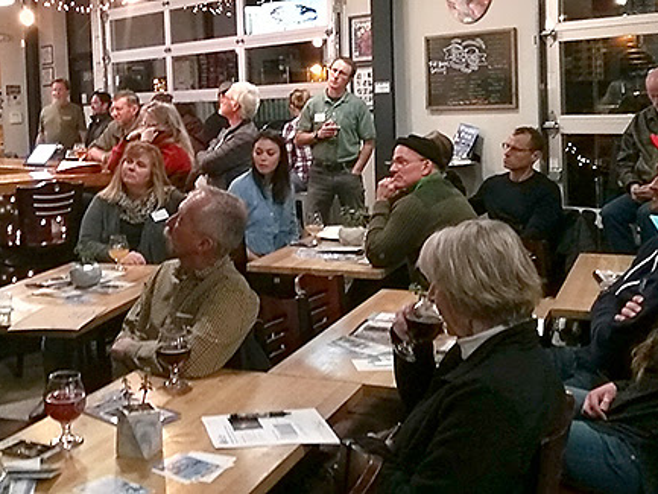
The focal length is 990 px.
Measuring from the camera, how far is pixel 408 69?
7.99m

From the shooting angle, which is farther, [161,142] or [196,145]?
[196,145]

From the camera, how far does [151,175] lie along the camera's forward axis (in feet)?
16.3

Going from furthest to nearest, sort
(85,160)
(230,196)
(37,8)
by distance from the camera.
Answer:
1. (37,8)
2. (85,160)
3. (230,196)

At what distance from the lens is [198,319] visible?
9.58ft

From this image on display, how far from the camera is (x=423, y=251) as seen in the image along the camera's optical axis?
2.40 m

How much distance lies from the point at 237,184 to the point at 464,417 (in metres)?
3.69

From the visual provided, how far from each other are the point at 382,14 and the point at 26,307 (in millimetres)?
4889

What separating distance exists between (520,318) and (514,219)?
446 cm

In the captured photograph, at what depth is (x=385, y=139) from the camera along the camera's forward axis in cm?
801

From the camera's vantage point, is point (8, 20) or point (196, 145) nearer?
point (196, 145)

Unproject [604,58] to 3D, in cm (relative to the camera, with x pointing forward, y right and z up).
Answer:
(703, 192, 132)

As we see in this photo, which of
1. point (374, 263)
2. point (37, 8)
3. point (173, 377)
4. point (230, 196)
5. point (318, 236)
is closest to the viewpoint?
point (173, 377)

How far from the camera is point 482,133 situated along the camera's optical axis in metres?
7.60

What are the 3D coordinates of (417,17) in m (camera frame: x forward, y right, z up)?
(7.83, 0.69, 1.81)

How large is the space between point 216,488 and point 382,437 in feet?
2.06

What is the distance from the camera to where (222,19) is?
994 centimetres

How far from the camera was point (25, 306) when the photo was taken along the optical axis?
12.5ft

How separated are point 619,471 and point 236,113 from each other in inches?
176

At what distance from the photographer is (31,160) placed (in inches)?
311

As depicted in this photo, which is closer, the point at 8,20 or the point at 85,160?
the point at 85,160

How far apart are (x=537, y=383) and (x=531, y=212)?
181 inches

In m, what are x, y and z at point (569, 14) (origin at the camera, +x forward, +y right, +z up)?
(7.10, 1.70, 1.65)
